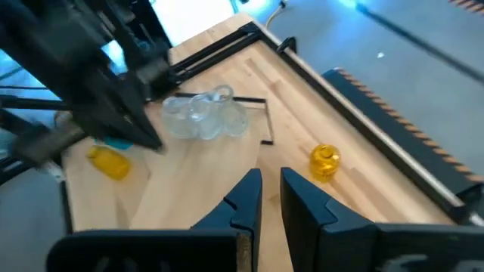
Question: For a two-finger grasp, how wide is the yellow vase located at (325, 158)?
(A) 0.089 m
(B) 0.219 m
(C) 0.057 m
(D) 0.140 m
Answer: C

